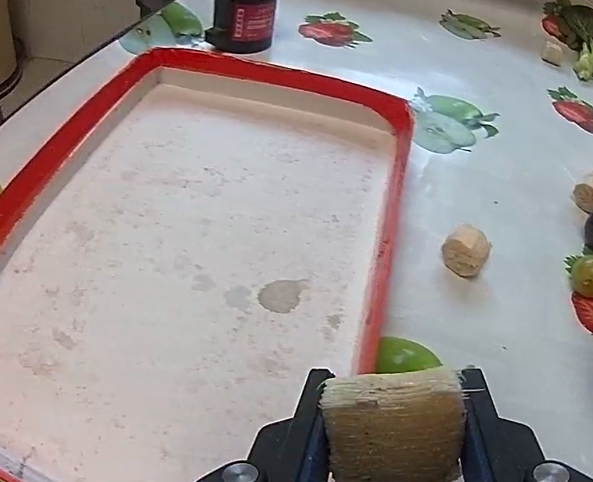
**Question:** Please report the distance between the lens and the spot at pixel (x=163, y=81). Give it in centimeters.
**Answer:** 35.8

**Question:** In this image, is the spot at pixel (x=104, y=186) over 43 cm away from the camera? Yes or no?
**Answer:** no

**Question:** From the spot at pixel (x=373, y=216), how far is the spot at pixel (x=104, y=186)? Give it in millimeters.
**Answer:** 164

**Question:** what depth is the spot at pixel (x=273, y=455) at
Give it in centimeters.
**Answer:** 8.9

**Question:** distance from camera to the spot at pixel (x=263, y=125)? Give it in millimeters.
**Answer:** 330

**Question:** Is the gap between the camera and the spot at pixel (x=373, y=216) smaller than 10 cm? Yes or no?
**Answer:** no

